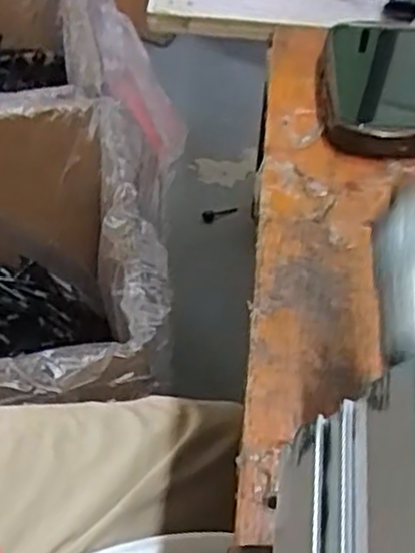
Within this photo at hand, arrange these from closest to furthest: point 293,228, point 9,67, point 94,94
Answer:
point 293,228, point 94,94, point 9,67

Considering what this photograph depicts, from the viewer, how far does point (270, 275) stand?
28.5 cm

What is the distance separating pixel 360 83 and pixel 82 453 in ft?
0.93

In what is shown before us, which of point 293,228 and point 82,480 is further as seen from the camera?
point 82,480

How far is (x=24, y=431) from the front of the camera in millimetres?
425

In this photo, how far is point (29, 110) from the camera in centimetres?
73.8

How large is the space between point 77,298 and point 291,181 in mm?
633

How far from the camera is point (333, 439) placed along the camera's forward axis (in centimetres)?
16.4

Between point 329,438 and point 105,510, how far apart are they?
10.10 inches

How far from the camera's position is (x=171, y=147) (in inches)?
37.66

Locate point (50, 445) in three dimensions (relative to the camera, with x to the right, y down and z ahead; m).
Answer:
(-0.089, 0.095, 0.410)

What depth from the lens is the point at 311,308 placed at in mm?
276

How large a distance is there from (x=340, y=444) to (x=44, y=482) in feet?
0.89

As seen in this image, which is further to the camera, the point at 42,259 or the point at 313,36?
the point at 42,259

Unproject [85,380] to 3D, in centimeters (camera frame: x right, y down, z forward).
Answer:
(-9.3, 7.9, 55.9)

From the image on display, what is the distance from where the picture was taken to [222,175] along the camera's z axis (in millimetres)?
1335

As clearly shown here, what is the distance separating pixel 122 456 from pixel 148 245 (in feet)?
0.84

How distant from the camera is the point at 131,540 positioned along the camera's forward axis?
39.6 centimetres

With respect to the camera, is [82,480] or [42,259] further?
[42,259]

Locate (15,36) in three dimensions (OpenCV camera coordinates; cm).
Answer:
(-26.1, -32.2, 104.2)

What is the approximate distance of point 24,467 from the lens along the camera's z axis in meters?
0.40

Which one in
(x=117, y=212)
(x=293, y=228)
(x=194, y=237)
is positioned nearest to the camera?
(x=293, y=228)

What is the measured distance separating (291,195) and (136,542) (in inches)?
8.21
